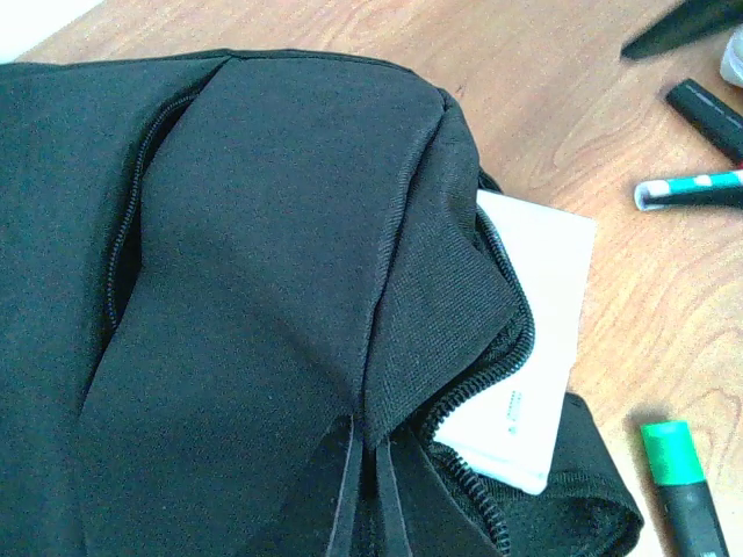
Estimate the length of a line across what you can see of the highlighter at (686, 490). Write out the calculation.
Physical size ≈ 2.5 cm
Edges: (661, 499), (707, 484)
Size in pixels = √((707 - 661)² + (499 - 484)²) = 48 px
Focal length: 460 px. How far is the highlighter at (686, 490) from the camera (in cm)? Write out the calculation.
Depth = focal length · physical size / size in pixels = 460 · 2.5 / 48 = 24.0 cm
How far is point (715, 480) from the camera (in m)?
0.262
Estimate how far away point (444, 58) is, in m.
0.366
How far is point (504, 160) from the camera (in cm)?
33.4
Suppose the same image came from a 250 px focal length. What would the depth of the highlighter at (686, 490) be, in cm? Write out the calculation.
Depth = focal length · physical size / size in pixels = 250 · 2.5 / 48 = 13.0 cm
